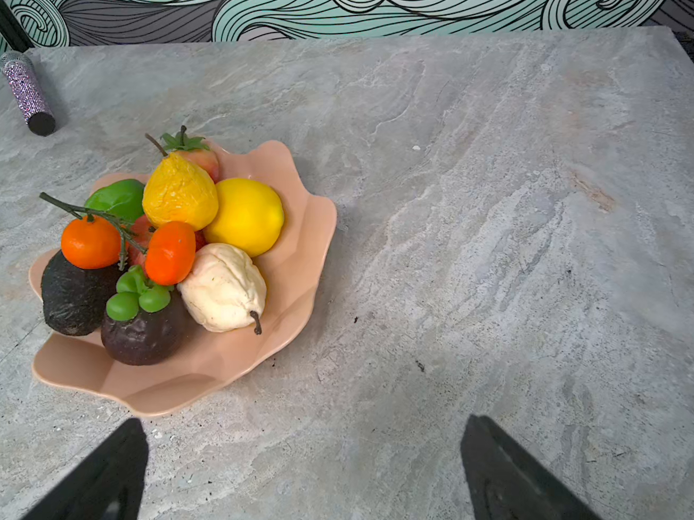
Question: The salmon-pink fruit bowl seen at (236, 355) is how far from the camera, in meters? Roughly is fine. Just the number.
Answer: 0.26

Question: distance from the salmon-pink fruit bowl seen at (236, 355) to the surface at (42, 509), in meters? Roughly is fine. Just the number.
Answer: 0.20

Question: Say the depth of the lemon seen at (248, 215). Answer in meters. Roughly is fine. Just the number.
Answer: 0.29

Question: Check if the surface at (42, 509) is closer to camera than the surface at (307, 146).
Answer: Yes.

Question: What distance is the surface at (316, 495) from the camera at, in meters? Roughly is fine. Just the number.
Answer: 0.25

Question: Give me the range from the camera to the surface at (687, 409). Answer in meters. Roughly is fine. Just the number.
Answer: 0.27

